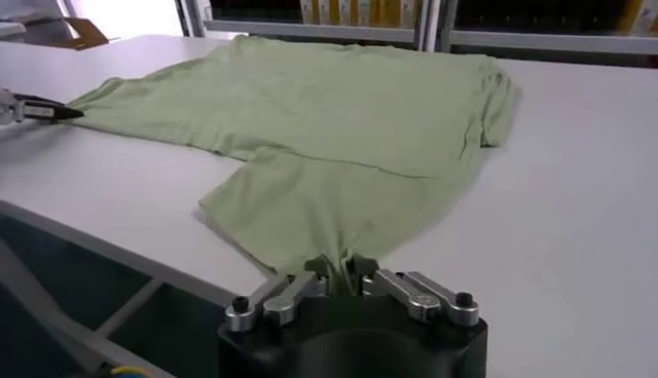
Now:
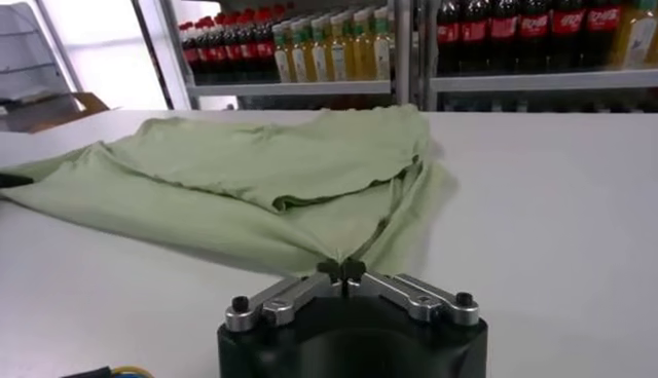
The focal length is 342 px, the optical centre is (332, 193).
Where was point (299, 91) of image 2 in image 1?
[319, 34]
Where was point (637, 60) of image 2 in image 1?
[644, 27]
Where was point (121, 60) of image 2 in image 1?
out of view
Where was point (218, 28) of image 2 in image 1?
out of view
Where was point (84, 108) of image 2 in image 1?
[78, 35]
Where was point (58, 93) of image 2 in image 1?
[49, 17]
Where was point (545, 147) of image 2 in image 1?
[566, 88]
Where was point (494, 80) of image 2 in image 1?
[511, 37]
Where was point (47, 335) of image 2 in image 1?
[208, 186]
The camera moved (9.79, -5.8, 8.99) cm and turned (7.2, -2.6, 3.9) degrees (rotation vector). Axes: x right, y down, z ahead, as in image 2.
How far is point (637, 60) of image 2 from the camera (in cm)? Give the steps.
Same point in image 1: (644, 27)
Lens distortion: small
Corrected for the turn = (644, 27) rotated by (-7.2, 2.6, -3.9) degrees = (644, 51)
Parallax in y = 51 - 60 = -9 px, too small to triangulate
Depth by eye ≈ 80.8 cm
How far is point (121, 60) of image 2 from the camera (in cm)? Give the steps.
Same point in image 1: out of view, so can't triangulate
Depth by eye ≈ 239.9 cm
